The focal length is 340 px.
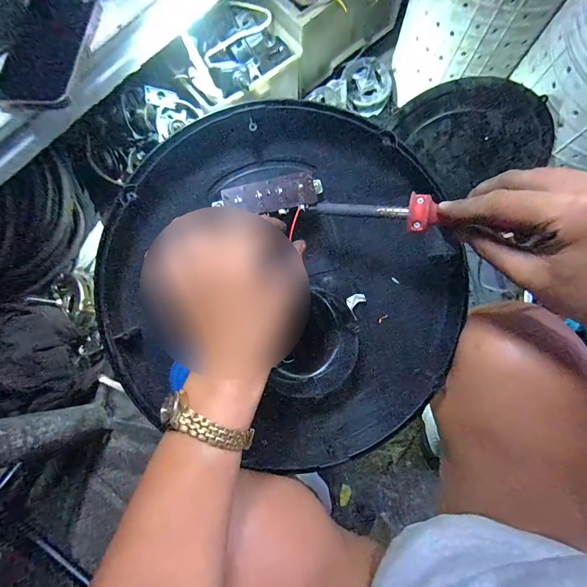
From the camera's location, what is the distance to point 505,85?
1.692 ft

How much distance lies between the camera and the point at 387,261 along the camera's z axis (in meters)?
0.334

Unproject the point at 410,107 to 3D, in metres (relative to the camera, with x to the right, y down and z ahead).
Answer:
(0.197, -0.313, 0.572)

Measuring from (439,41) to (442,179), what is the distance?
0.238 meters

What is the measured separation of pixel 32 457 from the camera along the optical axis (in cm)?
44.3

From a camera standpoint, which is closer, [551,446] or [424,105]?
[551,446]

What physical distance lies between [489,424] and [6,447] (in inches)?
21.04

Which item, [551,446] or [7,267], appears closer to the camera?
[551,446]

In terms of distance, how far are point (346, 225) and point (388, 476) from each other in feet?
1.848

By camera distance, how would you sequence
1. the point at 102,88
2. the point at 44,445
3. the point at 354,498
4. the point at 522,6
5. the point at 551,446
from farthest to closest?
the point at 354,498 > the point at 522,6 > the point at 44,445 > the point at 102,88 > the point at 551,446

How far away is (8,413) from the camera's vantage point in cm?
54.7

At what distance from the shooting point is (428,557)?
30.3 centimetres

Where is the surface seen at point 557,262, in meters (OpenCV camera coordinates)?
(0.156, -0.018, 0.201)

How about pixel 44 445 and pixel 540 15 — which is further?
pixel 540 15

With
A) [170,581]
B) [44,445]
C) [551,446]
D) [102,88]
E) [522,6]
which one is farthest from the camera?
[522,6]

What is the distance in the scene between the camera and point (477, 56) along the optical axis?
0.608 meters

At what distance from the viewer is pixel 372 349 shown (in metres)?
0.338

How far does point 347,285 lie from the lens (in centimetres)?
34.3

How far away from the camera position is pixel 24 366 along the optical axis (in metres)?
0.535

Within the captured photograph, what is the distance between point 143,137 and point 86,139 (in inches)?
3.92

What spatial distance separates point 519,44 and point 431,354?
62.4 centimetres

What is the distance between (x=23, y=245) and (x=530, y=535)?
2.392 feet

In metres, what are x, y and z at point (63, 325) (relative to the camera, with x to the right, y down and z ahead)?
(-0.390, 0.054, 0.576)
